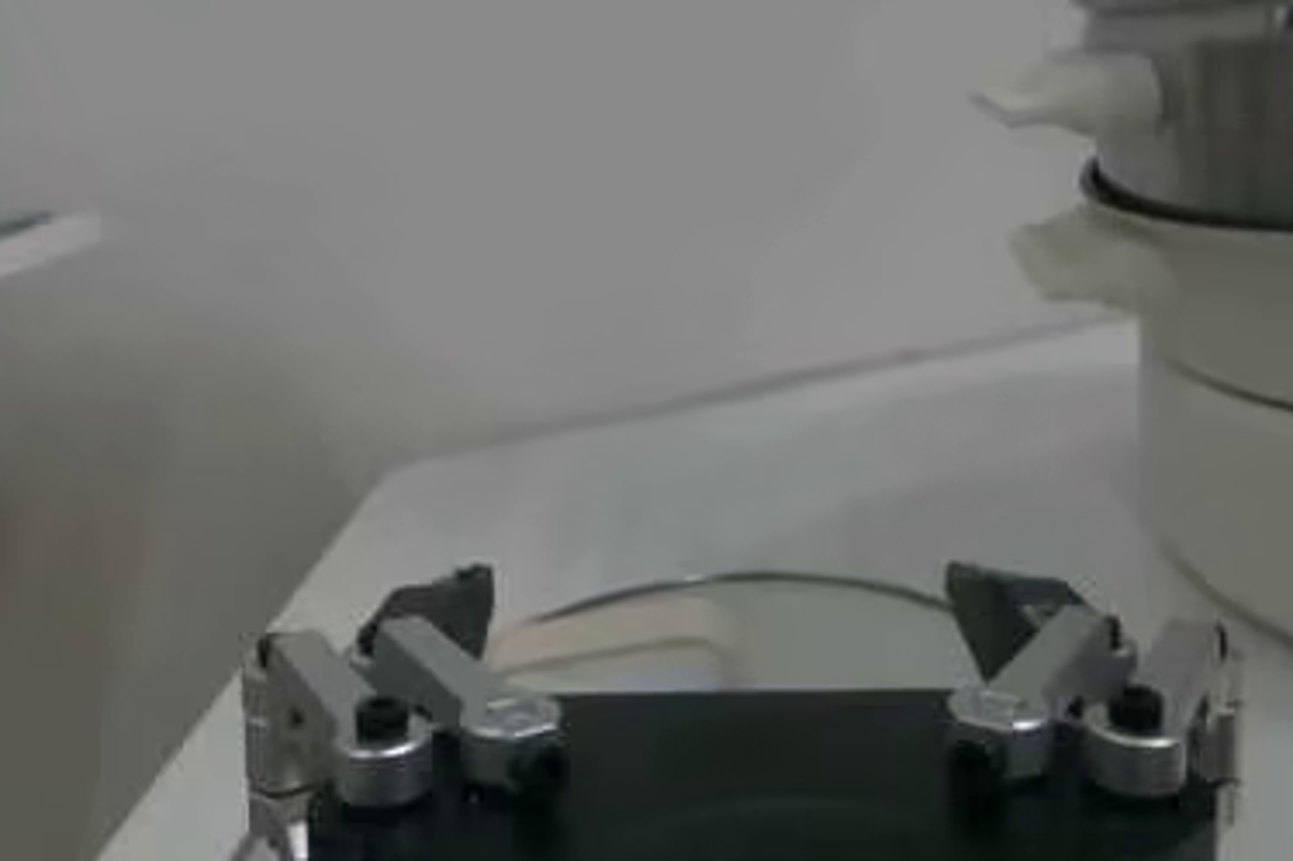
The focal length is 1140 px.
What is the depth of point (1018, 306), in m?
0.710
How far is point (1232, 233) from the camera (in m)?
0.324
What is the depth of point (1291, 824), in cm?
30.4
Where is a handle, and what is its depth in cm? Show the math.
Position in the image: (1087, 95)
Opposite edges: (973, 93), (1159, 93)
Size in the image = 1159 - 973 = 186 px
Physical size ≈ 6.3 cm
Depth = focal length * physical size / size in the image = 1140 * 6.3 / 186 = 38.6 cm
